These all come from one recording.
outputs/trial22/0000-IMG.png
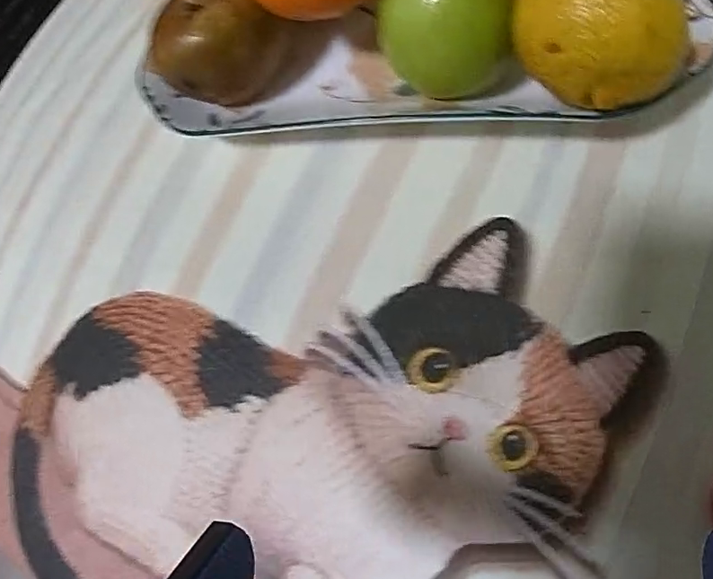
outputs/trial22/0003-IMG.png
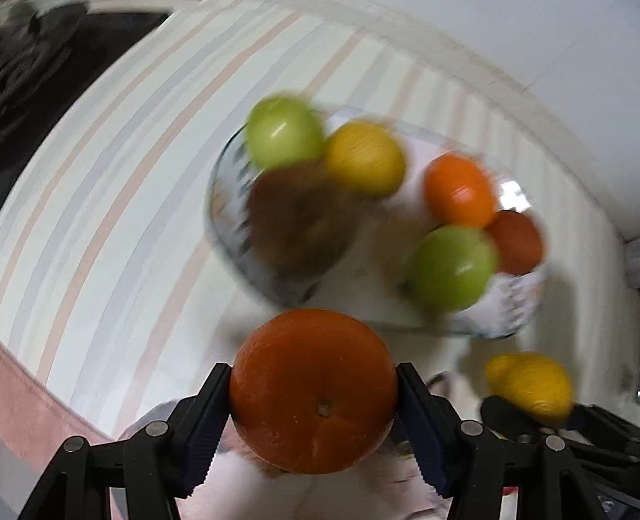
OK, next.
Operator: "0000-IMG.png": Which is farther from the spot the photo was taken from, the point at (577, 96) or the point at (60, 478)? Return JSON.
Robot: {"result": "point at (60, 478)"}
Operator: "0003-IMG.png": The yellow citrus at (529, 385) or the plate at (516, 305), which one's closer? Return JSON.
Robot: {"result": "yellow citrus"}
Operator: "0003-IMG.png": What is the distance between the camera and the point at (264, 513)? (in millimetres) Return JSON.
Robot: {"result_mm": 155}
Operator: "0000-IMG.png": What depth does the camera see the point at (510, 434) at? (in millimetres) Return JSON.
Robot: {"result_mm": 176}
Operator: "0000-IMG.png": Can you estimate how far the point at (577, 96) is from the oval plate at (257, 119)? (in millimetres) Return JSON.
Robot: {"result_mm": 134}
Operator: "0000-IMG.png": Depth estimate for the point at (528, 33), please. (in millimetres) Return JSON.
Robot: {"result_mm": 162}
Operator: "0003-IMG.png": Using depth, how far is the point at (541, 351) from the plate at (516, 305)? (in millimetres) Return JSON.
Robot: {"result_mm": 59}
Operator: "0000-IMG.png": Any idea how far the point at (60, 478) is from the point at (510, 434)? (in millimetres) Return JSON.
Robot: {"result_mm": 205}
